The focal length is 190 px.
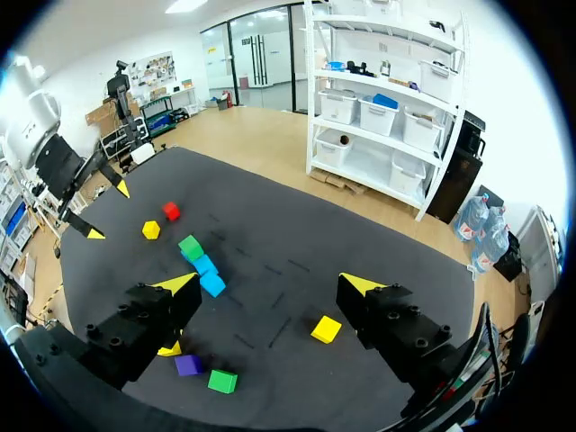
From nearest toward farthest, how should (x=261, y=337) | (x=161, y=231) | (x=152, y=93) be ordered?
1. (x=261, y=337)
2. (x=161, y=231)
3. (x=152, y=93)

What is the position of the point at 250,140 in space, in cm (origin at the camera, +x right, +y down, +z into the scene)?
(-31.7, -85.3, 223.0)

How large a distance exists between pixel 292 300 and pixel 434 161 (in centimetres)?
126.9

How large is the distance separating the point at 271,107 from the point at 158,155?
2.977 m

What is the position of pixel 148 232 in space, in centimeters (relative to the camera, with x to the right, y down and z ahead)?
(-29.1, 5.2, 36.3)

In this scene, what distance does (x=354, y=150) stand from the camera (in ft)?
5.378

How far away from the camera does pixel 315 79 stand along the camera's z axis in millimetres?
1151

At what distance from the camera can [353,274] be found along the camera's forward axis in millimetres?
301

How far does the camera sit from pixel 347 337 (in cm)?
22.4

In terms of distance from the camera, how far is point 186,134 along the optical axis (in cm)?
264.1

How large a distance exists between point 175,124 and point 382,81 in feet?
10.724

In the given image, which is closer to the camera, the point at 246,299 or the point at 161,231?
the point at 246,299

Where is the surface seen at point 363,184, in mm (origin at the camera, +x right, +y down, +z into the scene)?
(724, -210, 1470)

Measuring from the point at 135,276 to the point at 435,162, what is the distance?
1537 mm

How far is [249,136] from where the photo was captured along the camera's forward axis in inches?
91.97

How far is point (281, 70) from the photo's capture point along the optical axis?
2.581 metres

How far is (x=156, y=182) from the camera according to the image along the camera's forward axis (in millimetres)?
548

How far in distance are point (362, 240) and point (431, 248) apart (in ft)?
0.586

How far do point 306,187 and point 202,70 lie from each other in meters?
3.570

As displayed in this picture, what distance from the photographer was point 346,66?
105.2cm

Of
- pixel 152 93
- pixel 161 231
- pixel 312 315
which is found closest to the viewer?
pixel 312 315

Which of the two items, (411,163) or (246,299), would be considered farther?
(411,163)
